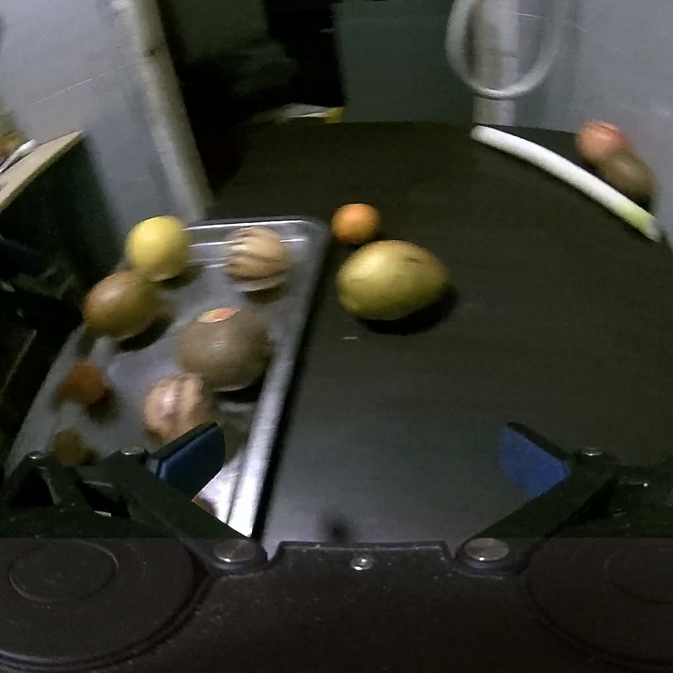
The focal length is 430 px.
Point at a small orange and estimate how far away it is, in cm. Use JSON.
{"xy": [356, 222], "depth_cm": 35.4}
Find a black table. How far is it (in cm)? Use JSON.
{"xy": [528, 357], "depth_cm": 27.9}
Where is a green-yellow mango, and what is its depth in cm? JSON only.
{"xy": [391, 279], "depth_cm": 27.3}
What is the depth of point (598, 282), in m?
0.32
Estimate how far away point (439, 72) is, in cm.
105.5
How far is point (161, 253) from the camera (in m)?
0.34
